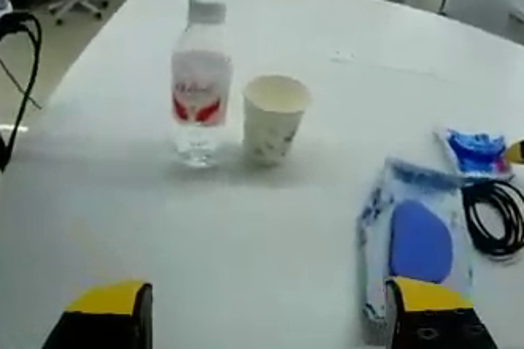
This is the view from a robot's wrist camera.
[request] the paper cup seen at x=273, y=118 how wide
Give it in cm. A rough figure will do.
[reply] 6 centimetres
[request] Check which of the paper cup seen at x=273, y=118 and the small blue packet seen at x=475, y=151 is farther from the camera.
[reply] the small blue packet
[request] Distance, the white round table seen at x=146, y=235 to the large blue-and-white packet seen at x=407, y=248 (cm)? A rough figure will do.
[reply] 25 centimetres
[request] How far from the camera would you say the white round table seen at x=146, y=235 is (cm)? A rough figure will do.
[reply] 28 centimetres
[request] Give me a length estimate for the paper cup seen at x=273, y=118. Give it in cm. A rough figure will do.
[reply] 10 centimetres
